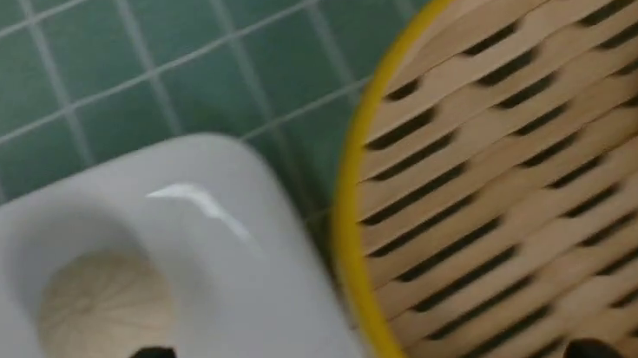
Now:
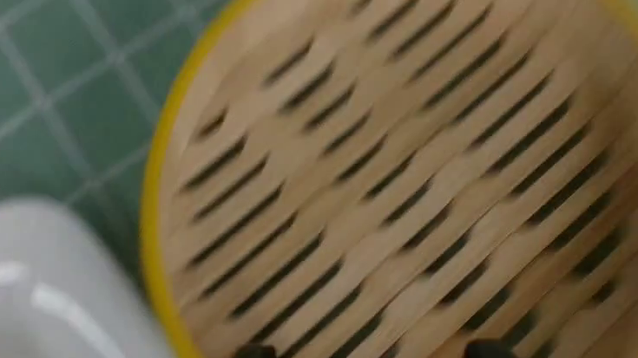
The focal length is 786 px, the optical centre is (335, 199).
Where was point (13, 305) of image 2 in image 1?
[186, 229]
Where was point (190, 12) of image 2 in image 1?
out of view
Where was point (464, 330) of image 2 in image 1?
[634, 334]
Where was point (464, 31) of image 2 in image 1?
out of view
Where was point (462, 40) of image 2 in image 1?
out of view
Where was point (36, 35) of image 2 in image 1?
out of view
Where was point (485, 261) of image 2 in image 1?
out of view
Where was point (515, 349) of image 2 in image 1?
out of view
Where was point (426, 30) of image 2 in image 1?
out of view
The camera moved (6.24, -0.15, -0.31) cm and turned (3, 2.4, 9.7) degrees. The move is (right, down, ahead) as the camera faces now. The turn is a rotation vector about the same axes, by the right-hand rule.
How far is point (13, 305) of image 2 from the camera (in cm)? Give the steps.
Same point in image 1: (186, 229)
Lens distortion: small
With the camera's turn undone = (186, 229) rotated by (-3, -2.4, -9.7) degrees = (162, 298)
Disparity in x = 162 - 13 = 149 px
Pixels from centre = 162 - 335 = -173 px
Depth = (focal length · move right - pixels from centre · move ahead) / disparity = (786 · 6.24 - (-173) · (-0.31)) / 149 = (4904.64 - 53.63) / 149 = 4851.01 / 149 = 32.6 cm
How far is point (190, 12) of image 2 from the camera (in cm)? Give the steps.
Same point in image 1: out of view, so can't triangulate
Depth by eye ≈ 38.1 cm
